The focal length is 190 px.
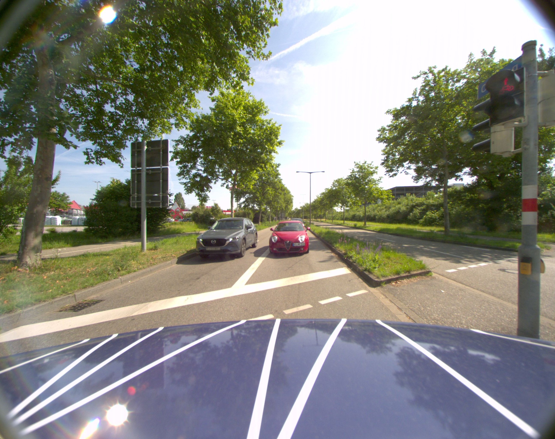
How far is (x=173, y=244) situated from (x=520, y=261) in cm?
1665

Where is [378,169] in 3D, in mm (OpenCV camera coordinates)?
(16381, -8560, 32090)

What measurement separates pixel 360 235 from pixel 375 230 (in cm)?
724

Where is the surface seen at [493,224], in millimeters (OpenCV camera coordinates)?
(24524, 309, 22220)

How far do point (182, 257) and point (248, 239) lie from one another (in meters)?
2.84

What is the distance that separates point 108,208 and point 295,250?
15038 millimetres

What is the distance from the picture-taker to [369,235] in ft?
62.3

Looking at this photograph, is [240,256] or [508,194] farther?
[508,194]

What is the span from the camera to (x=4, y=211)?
901 cm

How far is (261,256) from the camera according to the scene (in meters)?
8.67

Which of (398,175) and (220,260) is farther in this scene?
(398,175)

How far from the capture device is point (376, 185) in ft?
112

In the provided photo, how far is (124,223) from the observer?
49.6 feet

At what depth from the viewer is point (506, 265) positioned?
7161mm

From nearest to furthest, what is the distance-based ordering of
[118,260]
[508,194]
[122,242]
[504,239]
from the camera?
[118,260] < [122,242] < [504,239] < [508,194]

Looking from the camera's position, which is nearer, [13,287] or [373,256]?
[13,287]

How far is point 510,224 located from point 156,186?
31038 mm

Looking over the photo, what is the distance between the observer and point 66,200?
47.1 metres

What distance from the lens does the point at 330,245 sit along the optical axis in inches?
407

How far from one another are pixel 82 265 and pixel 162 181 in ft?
13.2

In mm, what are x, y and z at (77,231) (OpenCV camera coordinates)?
(-17339, 856, 16816)

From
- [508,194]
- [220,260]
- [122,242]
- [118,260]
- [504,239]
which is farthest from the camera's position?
[508,194]

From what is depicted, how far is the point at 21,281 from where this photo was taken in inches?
173
